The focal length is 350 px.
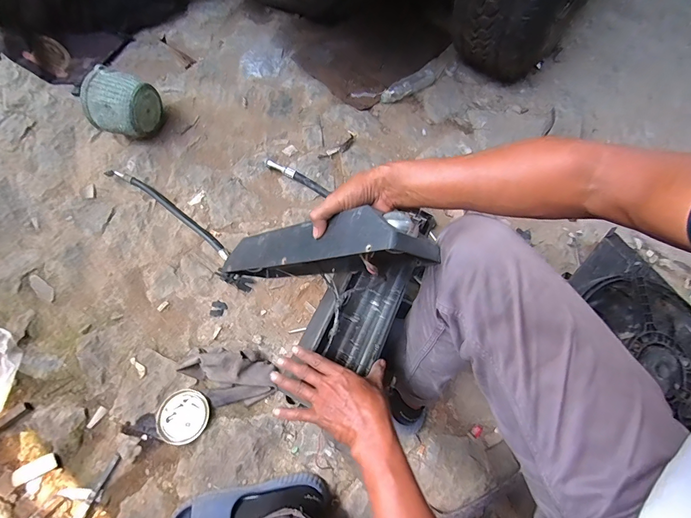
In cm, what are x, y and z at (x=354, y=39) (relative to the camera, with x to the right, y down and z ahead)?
(3.4, -81.7, 129.4)

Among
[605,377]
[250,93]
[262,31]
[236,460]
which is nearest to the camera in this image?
[605,377]

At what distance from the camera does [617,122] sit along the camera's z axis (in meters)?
1.140

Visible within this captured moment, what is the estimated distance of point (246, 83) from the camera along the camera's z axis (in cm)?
117.1

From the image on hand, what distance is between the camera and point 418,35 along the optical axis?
123.7 cm

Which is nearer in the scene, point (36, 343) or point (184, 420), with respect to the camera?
point (184, 420)

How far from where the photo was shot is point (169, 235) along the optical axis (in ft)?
3.063

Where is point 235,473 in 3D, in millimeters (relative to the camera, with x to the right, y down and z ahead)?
(-220, 427, 693)

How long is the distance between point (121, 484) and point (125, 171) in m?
0.781

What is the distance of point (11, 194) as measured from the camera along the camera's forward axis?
3.120 feet

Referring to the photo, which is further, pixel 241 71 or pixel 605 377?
pixel 241 71

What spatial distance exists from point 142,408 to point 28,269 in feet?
1.534

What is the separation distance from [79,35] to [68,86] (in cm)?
20.3

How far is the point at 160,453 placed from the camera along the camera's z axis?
28.39 inches

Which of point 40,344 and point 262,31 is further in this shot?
point 262,31

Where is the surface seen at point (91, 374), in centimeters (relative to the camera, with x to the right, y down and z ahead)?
(-56.4, 25.7, 77.3)

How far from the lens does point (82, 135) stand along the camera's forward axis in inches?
41.74

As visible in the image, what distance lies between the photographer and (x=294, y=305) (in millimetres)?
872

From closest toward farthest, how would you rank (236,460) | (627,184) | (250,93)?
(627,184) → (236,460) → (250,93)

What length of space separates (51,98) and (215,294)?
2.846ft

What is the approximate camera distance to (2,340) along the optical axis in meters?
0.776

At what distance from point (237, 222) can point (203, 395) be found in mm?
446

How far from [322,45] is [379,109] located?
356 millimetres
